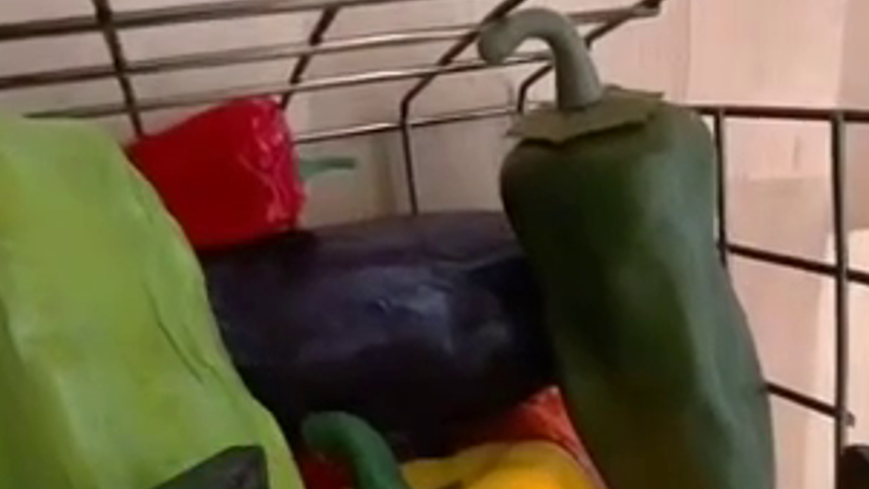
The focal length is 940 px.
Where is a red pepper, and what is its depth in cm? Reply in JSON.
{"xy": [225, 171], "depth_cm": 18.0}
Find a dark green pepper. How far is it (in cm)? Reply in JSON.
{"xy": [608, 171], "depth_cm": 14.7}
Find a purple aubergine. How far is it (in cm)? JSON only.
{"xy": [378, 314], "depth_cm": 18.2}
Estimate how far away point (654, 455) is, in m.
0.16
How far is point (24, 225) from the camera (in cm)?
12.6
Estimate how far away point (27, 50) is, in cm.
18.9
